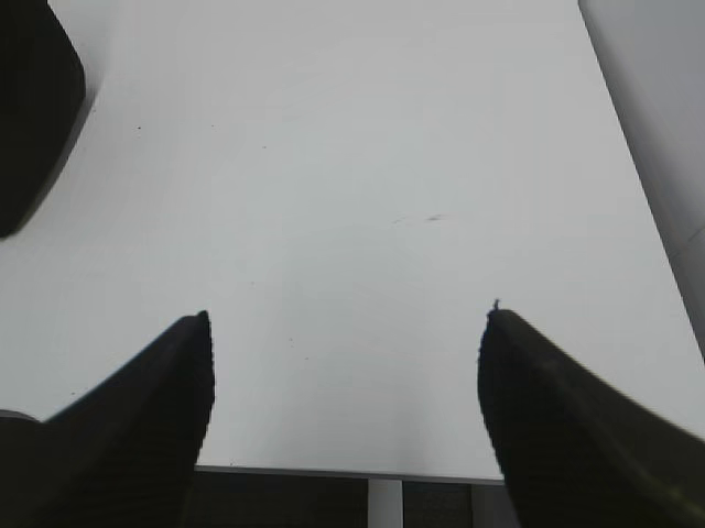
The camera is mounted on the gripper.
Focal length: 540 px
The fingertips will meet the bag at 33,99 after a gripper-frame move of 20.4 centimeters left, 1.1 centimeters up and 27.5 centimeters forward.
